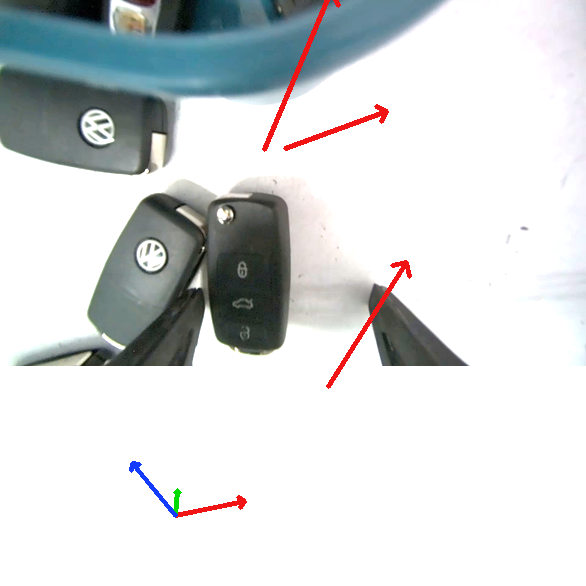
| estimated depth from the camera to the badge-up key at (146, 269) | 0.083 meters. |
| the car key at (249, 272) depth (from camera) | 0.079 meters. |
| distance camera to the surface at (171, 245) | 0.082 meters. |
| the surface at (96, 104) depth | 0.077 meters. |
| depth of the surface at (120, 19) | 0.072 meters. |
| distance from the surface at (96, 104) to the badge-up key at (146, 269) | 0.062 meters. |
